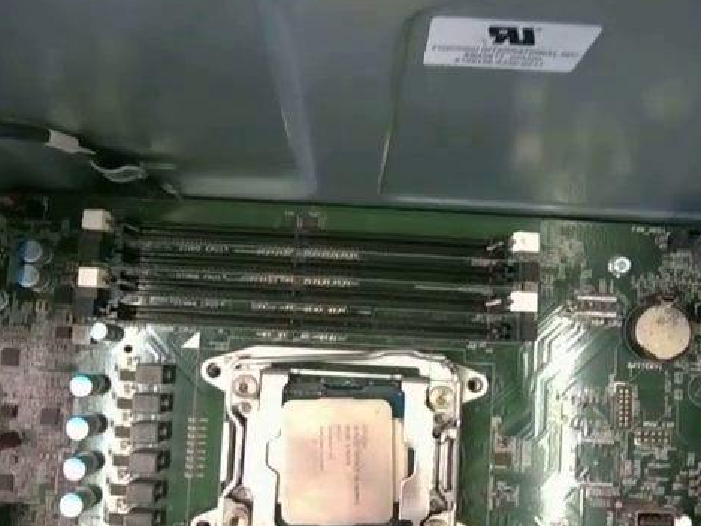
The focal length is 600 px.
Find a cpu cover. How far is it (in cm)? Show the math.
Location: (256, 452)
Endpoints: (221, 451), (457, 460)
Apparent span = sqrt((457 - 221)**2 + (460 - 451)**2) = 236 px
True span ~ 8.2 cm
Depth = focal length * true span / apparent span = 600 * 8.2 / 236 = 20.8 cm
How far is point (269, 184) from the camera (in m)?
0.206
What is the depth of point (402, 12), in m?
0.102
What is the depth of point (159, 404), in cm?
20.6
